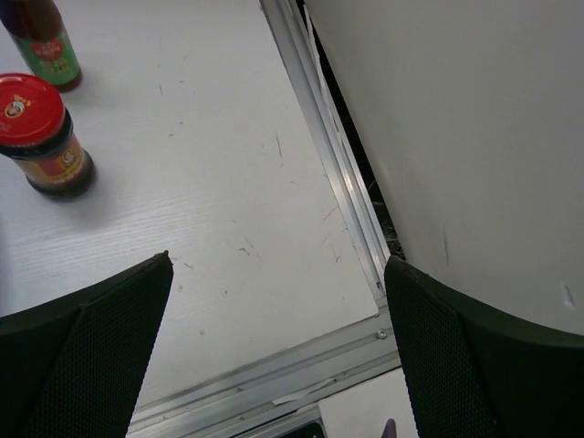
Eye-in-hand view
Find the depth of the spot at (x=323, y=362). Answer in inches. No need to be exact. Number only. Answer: 17
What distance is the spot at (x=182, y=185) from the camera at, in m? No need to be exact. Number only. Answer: 0.44
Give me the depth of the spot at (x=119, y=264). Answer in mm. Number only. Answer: 396
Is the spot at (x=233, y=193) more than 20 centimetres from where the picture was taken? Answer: Yes
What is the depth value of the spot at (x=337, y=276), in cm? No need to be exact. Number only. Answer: 46
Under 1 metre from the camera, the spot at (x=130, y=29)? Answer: Yes
